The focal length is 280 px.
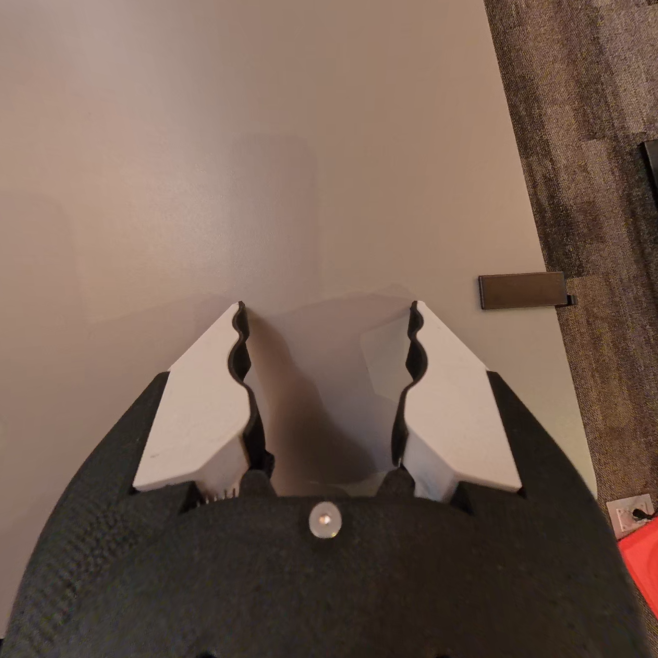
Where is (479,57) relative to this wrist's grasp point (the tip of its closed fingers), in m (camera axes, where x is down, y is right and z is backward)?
(-0.146, 0.089, -0.011)

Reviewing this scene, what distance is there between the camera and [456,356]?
94 mm

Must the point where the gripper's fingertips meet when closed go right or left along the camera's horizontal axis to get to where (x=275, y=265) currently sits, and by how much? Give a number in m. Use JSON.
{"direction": "left", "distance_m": 0.029}

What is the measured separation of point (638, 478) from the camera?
3.107 ft

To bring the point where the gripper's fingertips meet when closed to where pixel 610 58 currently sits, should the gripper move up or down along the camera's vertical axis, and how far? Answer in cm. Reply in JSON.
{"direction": "up", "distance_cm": 102.0}

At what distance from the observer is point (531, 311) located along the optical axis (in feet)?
0.492

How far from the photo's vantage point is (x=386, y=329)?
0.481 feet

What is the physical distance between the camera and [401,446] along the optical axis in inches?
3.00

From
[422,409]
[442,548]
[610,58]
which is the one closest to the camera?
[442,548]

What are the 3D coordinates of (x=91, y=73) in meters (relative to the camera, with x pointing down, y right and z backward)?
(-0.143, -0.133, -0.154)

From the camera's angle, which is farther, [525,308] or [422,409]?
[525,308]

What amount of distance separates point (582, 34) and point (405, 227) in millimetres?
1691

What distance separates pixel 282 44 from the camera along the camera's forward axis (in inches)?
6.31

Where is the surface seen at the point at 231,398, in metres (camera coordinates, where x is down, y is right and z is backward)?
(0.019, -0.028, -0.078)

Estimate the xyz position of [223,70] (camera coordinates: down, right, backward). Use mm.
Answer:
(-148, -60, -157)

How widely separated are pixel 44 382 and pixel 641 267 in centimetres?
155.6

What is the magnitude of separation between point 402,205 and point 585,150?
1.403 m

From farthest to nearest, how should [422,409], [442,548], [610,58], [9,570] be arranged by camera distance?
[610,58], [9,570], [422,409], [442,548]

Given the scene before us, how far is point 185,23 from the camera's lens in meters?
0.159

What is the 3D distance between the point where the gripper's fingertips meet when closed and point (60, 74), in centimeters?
19.6

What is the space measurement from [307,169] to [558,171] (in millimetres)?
1324

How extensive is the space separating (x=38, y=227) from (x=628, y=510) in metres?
1.564

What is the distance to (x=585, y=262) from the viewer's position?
1001 millimetres

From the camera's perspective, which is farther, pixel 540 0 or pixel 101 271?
pixel 540 0

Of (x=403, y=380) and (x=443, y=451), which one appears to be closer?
(x=443, y=451)

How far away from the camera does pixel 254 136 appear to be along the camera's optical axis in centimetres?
15.4

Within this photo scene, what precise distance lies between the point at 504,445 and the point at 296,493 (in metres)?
0.108
